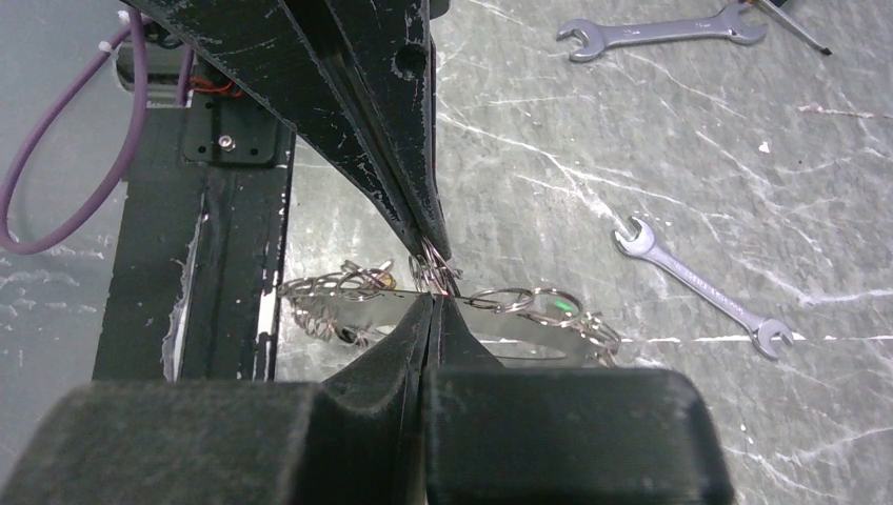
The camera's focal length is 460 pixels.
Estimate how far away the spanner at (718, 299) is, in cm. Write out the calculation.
Real size ≈ 13.8 cm
Opposite edges: (635, 239), (771, 338)
Size in the image = √((771 − 635)² + (338 − 239)²) = 168 px
Depth = focal length × real size / size in the image = 460 × 13.8 / 168 = 37.8 cm
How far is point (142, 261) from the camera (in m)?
0.34
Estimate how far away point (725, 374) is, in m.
0.37
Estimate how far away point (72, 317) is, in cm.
32.2
